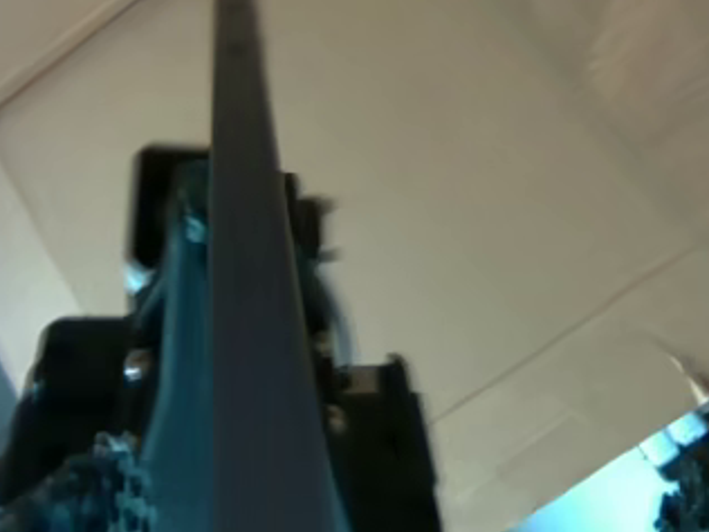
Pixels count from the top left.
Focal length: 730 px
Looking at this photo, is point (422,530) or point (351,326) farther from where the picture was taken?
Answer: Point (351,326)
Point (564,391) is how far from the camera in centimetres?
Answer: 84.1 cm
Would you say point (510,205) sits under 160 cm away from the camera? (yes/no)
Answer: Yes
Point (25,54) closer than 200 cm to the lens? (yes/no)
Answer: Yes
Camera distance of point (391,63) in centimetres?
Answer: 87.5 cm
